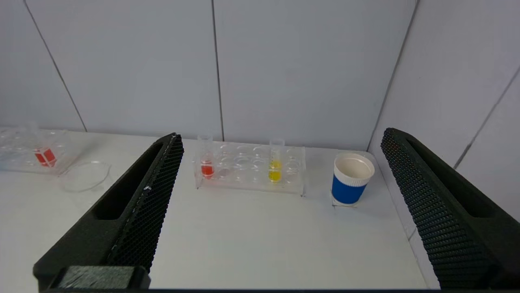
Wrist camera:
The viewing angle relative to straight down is 52°.
